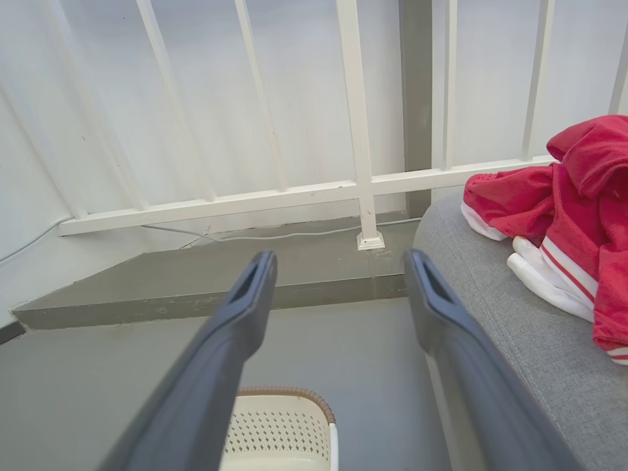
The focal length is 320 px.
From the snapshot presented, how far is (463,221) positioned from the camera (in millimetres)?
428

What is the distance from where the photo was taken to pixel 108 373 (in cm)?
75.2

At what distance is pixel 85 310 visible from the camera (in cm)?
88.9

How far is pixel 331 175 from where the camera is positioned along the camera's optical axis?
3.477 ft

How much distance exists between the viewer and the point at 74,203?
88.9 cm

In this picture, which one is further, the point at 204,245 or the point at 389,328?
the point at 204,245

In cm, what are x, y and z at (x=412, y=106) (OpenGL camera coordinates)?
(27.4, 36.0, -87.8)

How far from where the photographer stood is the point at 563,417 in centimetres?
20.8

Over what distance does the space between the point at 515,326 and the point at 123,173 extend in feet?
2.95

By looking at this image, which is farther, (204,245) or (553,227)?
(204,245)

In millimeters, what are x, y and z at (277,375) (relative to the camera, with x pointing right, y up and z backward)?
(-76, -290, -667)

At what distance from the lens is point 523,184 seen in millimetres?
305

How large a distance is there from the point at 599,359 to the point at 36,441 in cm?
92.4

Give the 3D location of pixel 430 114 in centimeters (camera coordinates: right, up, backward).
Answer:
(32.7, 34.2, -88.4)

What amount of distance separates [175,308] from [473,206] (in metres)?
0.77

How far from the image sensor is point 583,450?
18.9 centimetres

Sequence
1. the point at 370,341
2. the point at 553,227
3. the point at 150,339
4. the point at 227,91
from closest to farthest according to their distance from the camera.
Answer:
the point at 553,227 < the point at 370,341 < the point at 150,339 < the point at 227,91

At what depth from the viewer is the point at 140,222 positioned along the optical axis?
0.89 metres

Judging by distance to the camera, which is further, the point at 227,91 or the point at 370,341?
the point at 227,91

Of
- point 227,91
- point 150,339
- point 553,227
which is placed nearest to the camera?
point 553,227

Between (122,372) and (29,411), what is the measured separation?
20.1cm

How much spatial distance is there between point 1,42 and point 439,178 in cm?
107.6

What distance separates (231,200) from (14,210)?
573 mm
